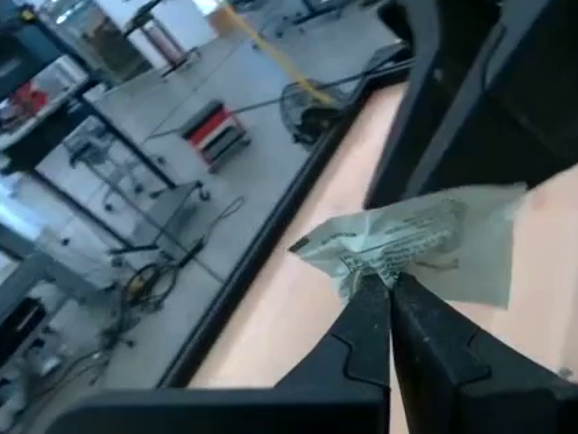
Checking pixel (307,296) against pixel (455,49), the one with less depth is pixel (455,49).
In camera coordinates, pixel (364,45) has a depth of 130.3 inches.
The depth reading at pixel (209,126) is 133.6 inches.
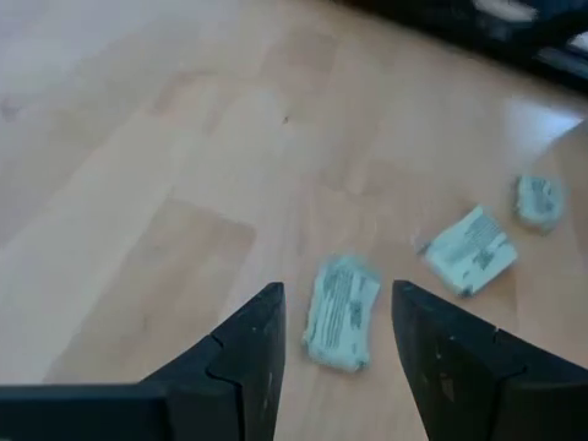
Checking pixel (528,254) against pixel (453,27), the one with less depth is pixel (528,254).
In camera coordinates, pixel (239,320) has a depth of 3.2 inches.
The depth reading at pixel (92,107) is 9.0 inches.
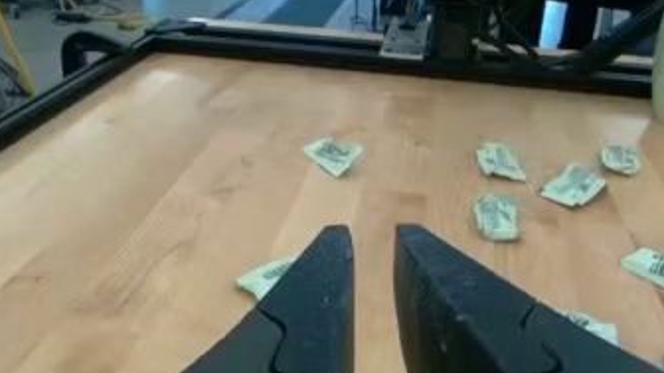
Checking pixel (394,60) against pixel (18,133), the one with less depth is pixel (18,133).
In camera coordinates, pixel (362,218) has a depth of 18.0 inches.
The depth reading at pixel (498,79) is 28.8 inches.
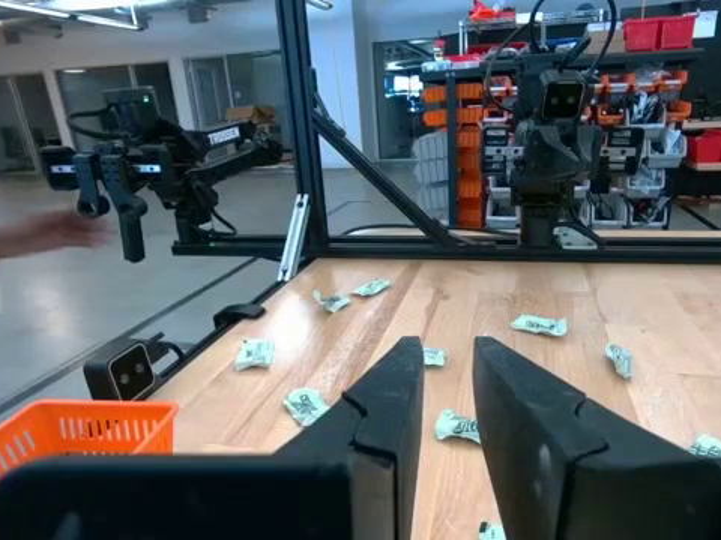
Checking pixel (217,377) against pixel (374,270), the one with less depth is pixel (217,377).
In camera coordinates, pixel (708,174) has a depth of 86.2 inches.
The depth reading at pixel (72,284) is 137.1 inches.
